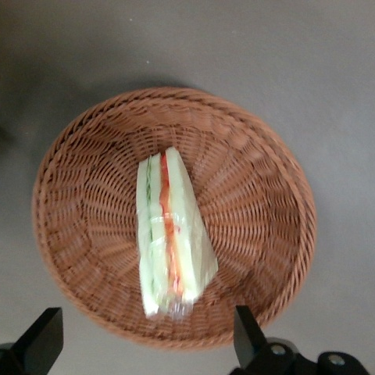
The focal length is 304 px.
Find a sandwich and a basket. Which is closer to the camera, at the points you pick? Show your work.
Sandwich: at (170, 234), depth ~ 26.6 cm
Basket: at (267, 196), depth ~ 33.1 cm
Depths: 26.6 < 33.1
Closer: sandwich
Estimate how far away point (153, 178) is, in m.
0.300
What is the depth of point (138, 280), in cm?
38.0
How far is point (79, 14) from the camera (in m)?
0.306
